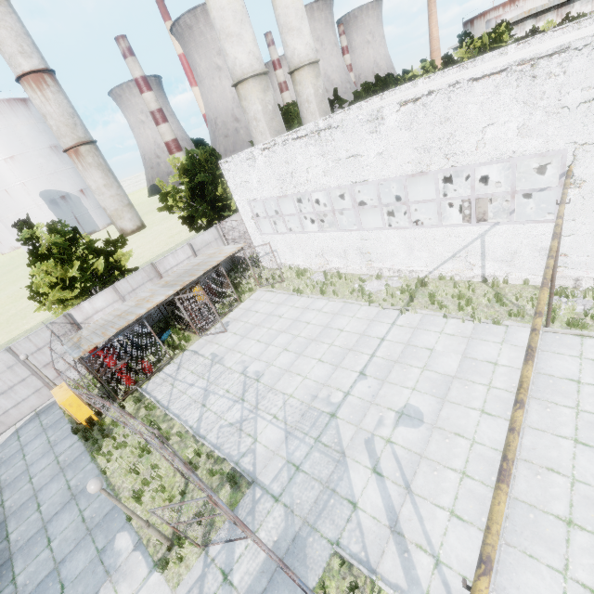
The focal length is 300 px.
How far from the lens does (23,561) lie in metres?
9.38

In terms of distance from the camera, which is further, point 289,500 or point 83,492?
point 83,492

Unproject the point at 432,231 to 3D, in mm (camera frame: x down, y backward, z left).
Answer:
(-2967, -13469, -6166)

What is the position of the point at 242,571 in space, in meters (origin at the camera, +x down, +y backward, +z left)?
(6.75, -7.31, 1.34)

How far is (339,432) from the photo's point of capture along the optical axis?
9562mm

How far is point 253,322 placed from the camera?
1686 centimetres

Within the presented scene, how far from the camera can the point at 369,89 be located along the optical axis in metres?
43.5

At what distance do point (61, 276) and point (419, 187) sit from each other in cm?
2190

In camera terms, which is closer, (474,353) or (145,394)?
(474,353)

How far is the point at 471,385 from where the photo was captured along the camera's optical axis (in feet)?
30.9

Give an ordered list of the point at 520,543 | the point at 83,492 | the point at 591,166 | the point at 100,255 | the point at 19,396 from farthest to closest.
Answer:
1. the point at 100,255
2. the point at 19,396
3. the point at 83,492
4. the point at 591,166
5. the point at 520,543

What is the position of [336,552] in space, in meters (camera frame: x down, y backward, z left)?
(6.04, -7.02, -0.93)

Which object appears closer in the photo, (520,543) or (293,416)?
(520,543)

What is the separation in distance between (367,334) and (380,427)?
4.47 metres

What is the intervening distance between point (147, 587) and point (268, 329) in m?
10.3

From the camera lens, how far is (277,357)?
44.7ft

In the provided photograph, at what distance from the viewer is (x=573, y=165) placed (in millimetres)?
9484

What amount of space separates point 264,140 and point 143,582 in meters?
25.4

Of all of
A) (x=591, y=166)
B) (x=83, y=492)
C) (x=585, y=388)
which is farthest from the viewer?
(x=83, y=492)

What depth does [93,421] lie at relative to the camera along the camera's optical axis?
46.2ft

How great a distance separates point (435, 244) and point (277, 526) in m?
12.5

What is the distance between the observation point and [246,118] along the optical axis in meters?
23.3

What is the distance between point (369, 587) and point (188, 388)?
33.4ft
